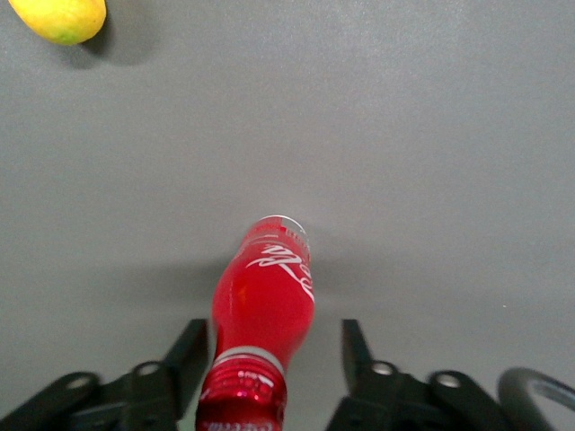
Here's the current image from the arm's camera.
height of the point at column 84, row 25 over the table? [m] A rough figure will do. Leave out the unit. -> 0.03
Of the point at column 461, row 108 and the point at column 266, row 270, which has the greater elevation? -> point at column 266, row 270
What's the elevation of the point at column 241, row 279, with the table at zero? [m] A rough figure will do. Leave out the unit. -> 0.13
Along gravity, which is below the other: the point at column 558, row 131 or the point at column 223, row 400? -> point at column 558, row 131
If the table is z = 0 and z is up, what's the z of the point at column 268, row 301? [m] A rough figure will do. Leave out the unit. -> 0.14
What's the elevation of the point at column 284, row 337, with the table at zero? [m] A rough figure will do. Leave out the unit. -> 0.15
